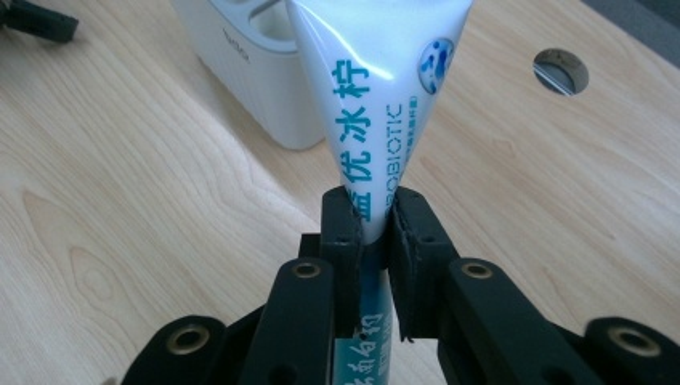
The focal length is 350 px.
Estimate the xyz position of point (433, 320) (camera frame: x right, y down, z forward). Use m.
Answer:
(0.022, 0.029, 0.081)

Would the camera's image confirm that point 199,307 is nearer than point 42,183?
Yes

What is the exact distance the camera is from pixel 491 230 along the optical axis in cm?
25.2

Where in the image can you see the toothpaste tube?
[377,105]

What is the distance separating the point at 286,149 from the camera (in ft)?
0.864

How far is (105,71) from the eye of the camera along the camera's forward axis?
27.6 centimetres

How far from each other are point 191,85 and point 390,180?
0.245 m

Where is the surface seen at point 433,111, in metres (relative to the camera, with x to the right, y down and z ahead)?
(0.077, -0.066, 0.282)

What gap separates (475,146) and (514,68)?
0.089 m

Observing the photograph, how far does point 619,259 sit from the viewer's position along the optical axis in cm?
25.1

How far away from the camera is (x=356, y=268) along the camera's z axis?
80 mm

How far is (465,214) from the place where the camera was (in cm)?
25.5

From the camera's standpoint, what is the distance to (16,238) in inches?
9.18

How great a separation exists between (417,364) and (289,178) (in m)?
0.152

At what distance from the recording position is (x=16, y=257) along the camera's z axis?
0.229 metres

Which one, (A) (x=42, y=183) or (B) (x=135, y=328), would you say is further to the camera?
(A) (x=42, y=183)

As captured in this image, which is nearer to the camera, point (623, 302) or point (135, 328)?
point (135, 328)

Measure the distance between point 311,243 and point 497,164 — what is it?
0.739ft
